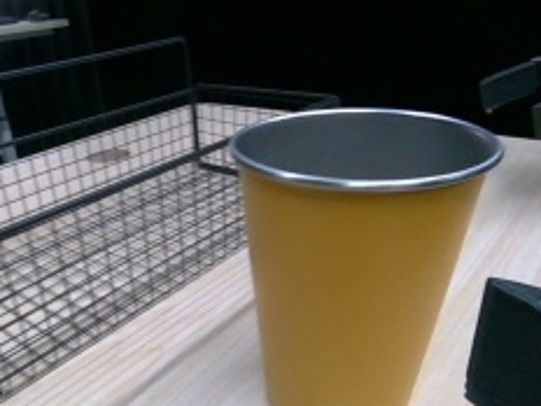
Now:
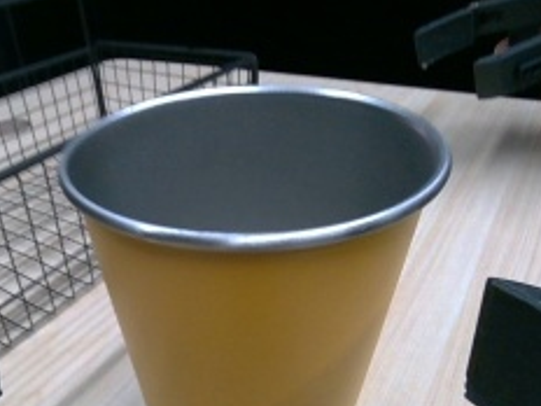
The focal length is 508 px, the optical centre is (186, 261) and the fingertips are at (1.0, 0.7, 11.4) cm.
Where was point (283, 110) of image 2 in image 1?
[374, 125]
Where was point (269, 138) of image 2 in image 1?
[361, 146]
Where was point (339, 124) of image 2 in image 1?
[417, 134]
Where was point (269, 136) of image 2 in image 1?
[362, 144]
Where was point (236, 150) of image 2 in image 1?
[336, 154]
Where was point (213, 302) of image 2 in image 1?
[329, 230]
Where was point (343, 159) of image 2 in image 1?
[419, 160]
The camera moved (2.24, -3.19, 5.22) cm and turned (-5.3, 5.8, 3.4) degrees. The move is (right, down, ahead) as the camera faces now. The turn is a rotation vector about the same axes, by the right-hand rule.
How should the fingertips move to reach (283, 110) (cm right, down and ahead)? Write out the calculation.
In image 1: (374, 125)
Lens distortion: small
Corrected for the turn = (374, 125) rotated by (5.3, -5.8, -3.4) degrees = (312, 69)
Shift in y = 69 - 110 = -41 px
Pixels from centre = 69 - 261 = -192 px
Depth = (focal length · move down - pixels from centre · move ahead) / shift = (508 · (-3.19) - (-192) · 5.22) / (-41) = (-1620.52 - (-1002.24)) / (-41) = -618.28 / (-41) = 15.1 cm
Right of the camera = (x - centre x) · depth / focal length = (283 - 186) · 15.1 / 508 = 2.9 cm
Down from the camera = (y - centre y) · depth / focal length = (110 - 261) · 15.1 / 508 = -4.5 cm
Offset = (right, down, depth) - fingertips = (2.9, -4.5, 15.1) - (1.0, 0.7, 11.4) = (1.9, -5.2, 3.7) cm
Is that point where the fingertips would close? no
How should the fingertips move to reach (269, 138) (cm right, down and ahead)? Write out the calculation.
In image 1: (361, 146)
Lens distortion: small
Corrected for the turn = (361, 146) rotated by (5.3, -5.8, -3.4) degrees = (301, 91)
Shift in y = 91 - 138 = -47 px
Pixels from centre = 91 - 261 = -170 px
Depth = (focal length · move down - pixels from centre · move ahead) / shift = (508 · (-3.19) - (-170) · 5.22) / (-47) = (-1620.52 - (-887.4)) / (-47) = -733.12 / (-47) = 15.6 cm
Right of the camera = (x - centre x) · depth / focal length = (269 - 186) · 15.6 / 508 = 2.5 cm
Down from the camera = (y - centre y) · depth / focal length = (138 - 261) · 15.6 / 508 = -3.8 cm
Offset = (right, down, depth) - fingertips = (2.5, -3.8, 15.6) - (1.0, 0.7, 11.4) = (1.5, -4.5, 4.2) cm
Is that point where the fingertips would close? no
